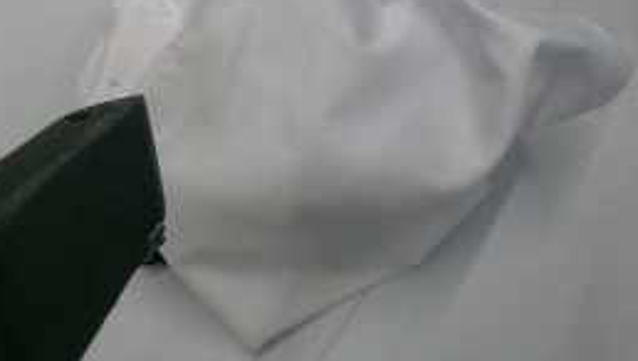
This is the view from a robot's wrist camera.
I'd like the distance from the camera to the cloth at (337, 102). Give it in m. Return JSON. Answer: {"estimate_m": 0.153}
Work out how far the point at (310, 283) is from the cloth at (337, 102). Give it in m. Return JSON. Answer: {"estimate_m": 0.064}
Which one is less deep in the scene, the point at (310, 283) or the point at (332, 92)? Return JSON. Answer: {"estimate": "point at (332, 92)"}
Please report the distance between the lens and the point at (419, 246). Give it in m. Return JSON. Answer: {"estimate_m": 0.185}
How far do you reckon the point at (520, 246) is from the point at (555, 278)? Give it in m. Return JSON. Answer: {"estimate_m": 0.018}
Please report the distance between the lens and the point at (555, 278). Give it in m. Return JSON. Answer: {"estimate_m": 0.195}
